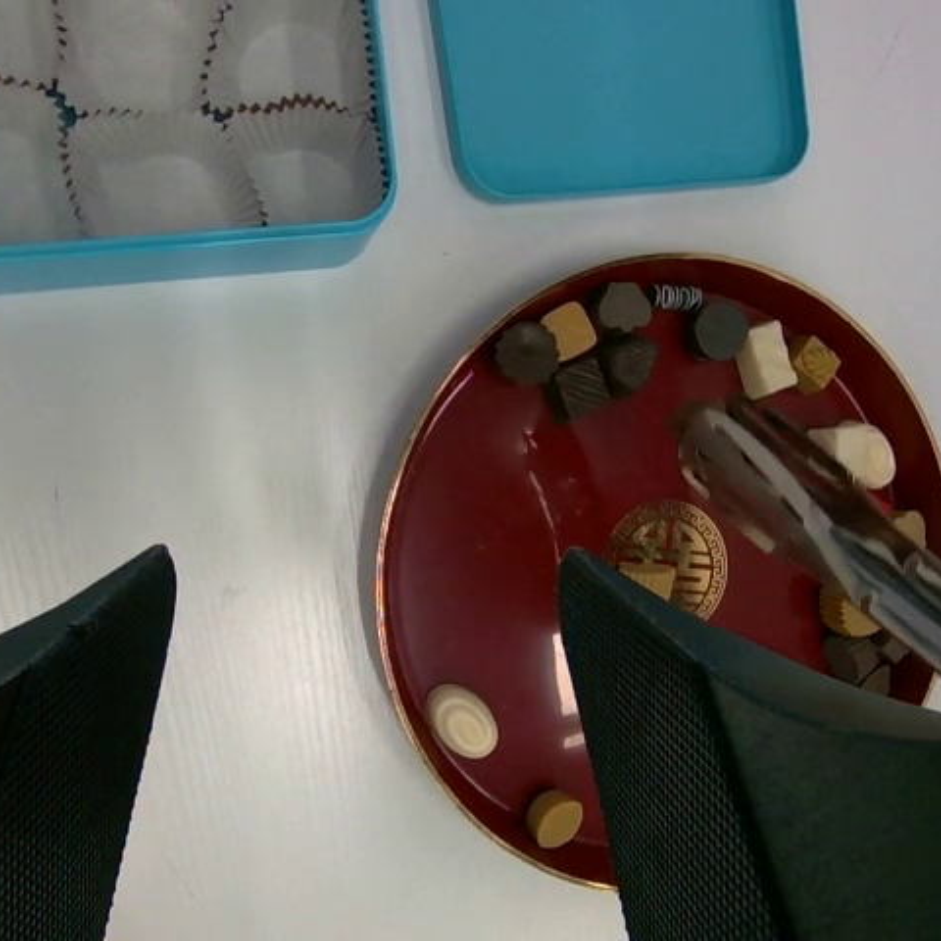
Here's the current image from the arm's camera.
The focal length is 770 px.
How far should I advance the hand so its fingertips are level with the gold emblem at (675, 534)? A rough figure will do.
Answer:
138 mm
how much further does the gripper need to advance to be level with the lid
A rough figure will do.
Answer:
294 mm
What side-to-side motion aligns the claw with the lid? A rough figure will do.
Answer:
right: 98 mm
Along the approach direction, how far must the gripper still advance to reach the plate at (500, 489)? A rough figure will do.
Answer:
144 mm
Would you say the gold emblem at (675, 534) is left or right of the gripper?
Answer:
right
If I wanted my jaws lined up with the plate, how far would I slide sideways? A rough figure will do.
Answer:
right: 60 mm
